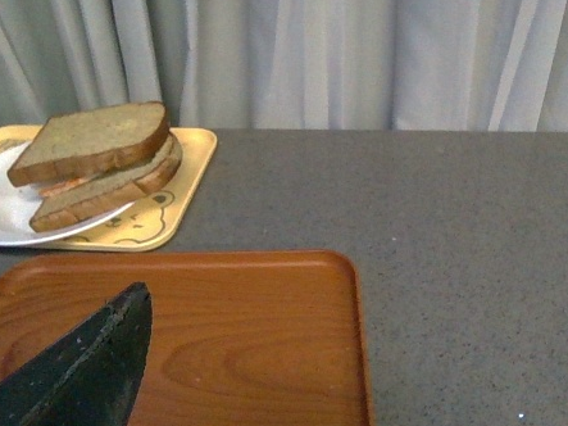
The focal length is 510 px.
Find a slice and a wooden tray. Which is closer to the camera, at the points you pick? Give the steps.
Slice: at (119, 187), depth ≈ 46.3 cm
Wooden tray: at (257, 397), depth ≈ 34.8 cm
Comparison: 34.8 < 46.3
Closer: wooden tray
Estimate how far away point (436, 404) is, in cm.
34.5
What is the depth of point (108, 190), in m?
0.464
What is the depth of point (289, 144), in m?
0.643
